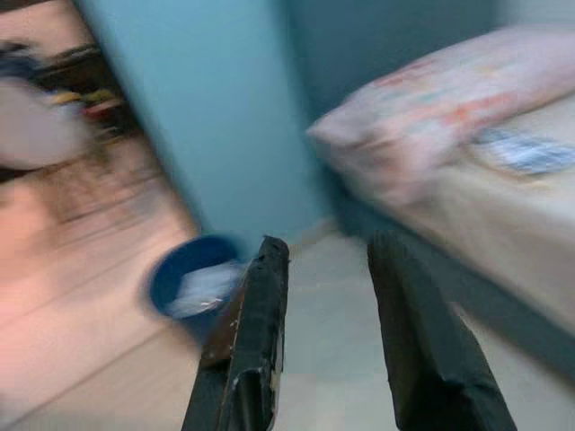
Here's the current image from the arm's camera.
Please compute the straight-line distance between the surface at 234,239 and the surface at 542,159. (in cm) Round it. about 69 centimetres
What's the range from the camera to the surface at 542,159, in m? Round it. about 0.63 metres
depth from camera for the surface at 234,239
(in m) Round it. about 0.96 metres
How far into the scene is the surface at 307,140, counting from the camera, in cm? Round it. about 106 centimetres
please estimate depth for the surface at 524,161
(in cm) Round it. about 65 centimetres
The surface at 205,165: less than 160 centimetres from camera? yes
